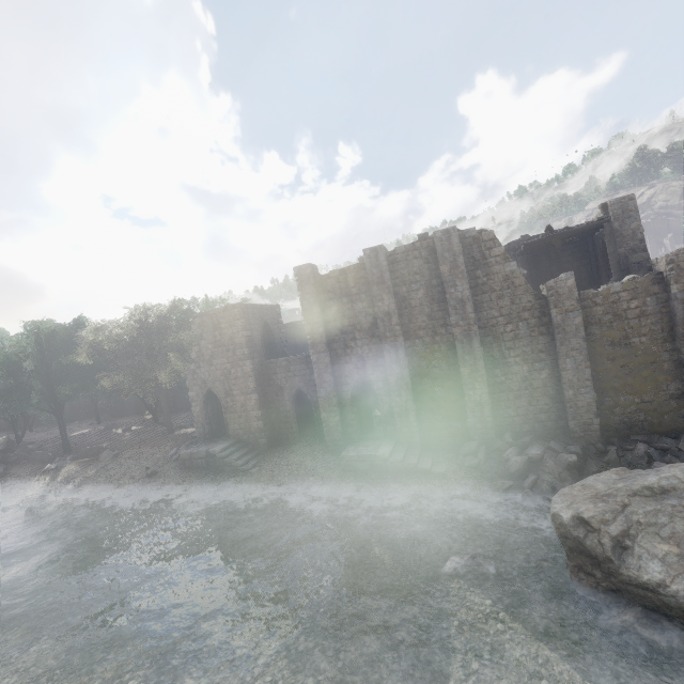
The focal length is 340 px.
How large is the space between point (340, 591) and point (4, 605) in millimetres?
14345

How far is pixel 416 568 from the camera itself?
513 inches

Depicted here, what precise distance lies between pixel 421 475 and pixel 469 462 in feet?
8.93

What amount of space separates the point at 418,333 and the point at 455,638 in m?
14.2

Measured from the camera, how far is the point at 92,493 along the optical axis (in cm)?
2333

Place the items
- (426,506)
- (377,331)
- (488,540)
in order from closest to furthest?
(488,540) → (426,506) → (377,331)

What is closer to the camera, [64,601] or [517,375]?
[64,601]

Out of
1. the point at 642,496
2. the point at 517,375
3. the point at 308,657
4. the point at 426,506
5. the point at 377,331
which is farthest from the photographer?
the point at 377,331

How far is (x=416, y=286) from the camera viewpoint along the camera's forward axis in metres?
20.6

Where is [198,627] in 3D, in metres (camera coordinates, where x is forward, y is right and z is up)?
(11.70, -4.92, -9.78)

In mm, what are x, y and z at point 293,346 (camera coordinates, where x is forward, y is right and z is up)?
(39219, -5576, -552)

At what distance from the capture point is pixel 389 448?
66.6 ft

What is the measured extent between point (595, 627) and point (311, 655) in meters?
8.29

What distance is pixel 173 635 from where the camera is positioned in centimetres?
1162

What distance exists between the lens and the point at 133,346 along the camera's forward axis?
99.9 ft

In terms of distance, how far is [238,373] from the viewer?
2505 cm

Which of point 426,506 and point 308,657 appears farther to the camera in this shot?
point 426,506

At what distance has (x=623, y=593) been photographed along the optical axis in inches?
381

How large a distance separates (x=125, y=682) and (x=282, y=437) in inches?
623

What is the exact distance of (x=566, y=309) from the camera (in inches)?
699

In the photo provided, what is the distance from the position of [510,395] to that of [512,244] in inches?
544

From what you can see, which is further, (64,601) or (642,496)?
(64,601)

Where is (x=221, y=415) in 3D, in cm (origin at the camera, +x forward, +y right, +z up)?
(2748, -966, -588)
